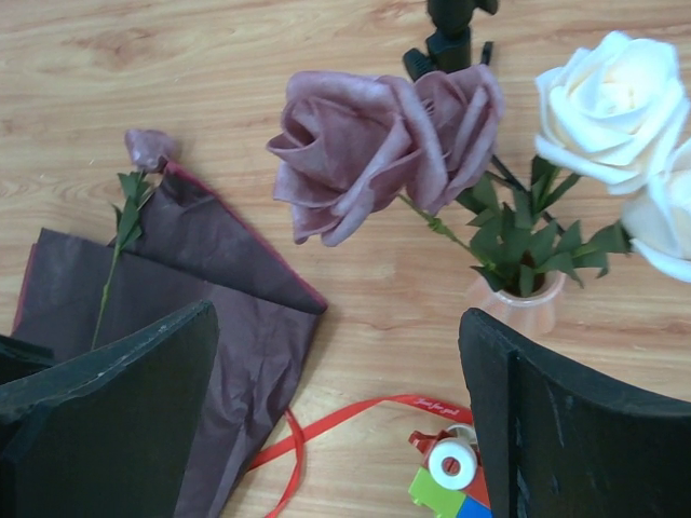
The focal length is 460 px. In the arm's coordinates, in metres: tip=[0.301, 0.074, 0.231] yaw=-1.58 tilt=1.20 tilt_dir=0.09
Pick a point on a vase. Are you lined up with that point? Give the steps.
Vase: at (526, 313)
Spot straight below the gripper: (418, 365)
Offset right in the picture ~ 0.069 m
Offset up in the picture ~ 0.016 m
Picture right, in the arm's axes = (cos(yaw), sin(yaw)) = (cos(-1.58), sin(-1.58)) = (-0.009, -1.000)
Picture up, in the arm's axes = (-sin(yaw), cos(yaw)) = (1.000, -0.009)
Move = offset right * picture right + offset up * picture up = 0.069 * (-0.009, -1.000) + 0.016 * (1.000, -0.009) = (0.015, -0.069) m
Goal = tip + move = (0.301, 0.074) + (0.015, -0.069) = (0.316, 0.005) m
Distance to move = sqrt(0.015**2 + (-0.069)**2) = 0.071 m
Lined up (within 0.02 m)? 0.071 >= 0.02, so no
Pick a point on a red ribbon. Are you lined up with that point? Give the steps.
Red ribbon: at (431, 405)
Spot straight below the gripper: (418, 365)
Offset right in the picture ~ 0.009 m
Offset up in the picture ~ -0.029 m
Picture right, in the arm's axes = (cos(yaw), sin(yaw)) = (cos(-1.58), sin(-1.58)) = (-0.009, -1.000)
Picture up, in the arm's axes = (-sin(yaw), cos(yaw)) = (1.000, -0.009)
Move = offset right * picture right + offset up * picture up = 0.009 * (-0.009, -1.000) + (-0.029) * (1.000, -0.009) = (-0.029, -0.009) m
Goal = tip + move = (0.301, 0.074) + (-0.029, -0.009) = (0.272, 0.065) m
Distance to move = sqrt((-0.029)**2 + (-0.009)**2) = 0.030 m
Lined up (within 0.02 m)? 0.030 >= 0.02, so no
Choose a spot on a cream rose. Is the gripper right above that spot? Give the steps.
Cream rose: at (615, 105)
Spot straight below the gripper: (418, 365)
Offset right in the picture ~ 0.089 m
Offset up in the picture ~ 0.057 m
Picture right, in the arm's axes = (cos(yaw), sin(yaw)) = (cos(-1.58), sin(-1.58)) = (-0.009, -1.000)
Picture up, in the arm's axes = (-sin(yaw), cos(yaw)) = (1.000, -0.009)
Move = offset right * picture right + offset up * picture up = 0.089 * (-0.009, -1.000) + 0.057 * (1.000, -0.009) = (0.056, -0.090) m
Goal = tip + move = (0.301, 0.074) + (0.056, -0.090) = (0.357, -0.016) m
Distance to move = sqrt(0.056**2 + (-0.090)**2) = 0.106 m
Lined up (within 0.02 m)? 0.106 >= 0.02, so no
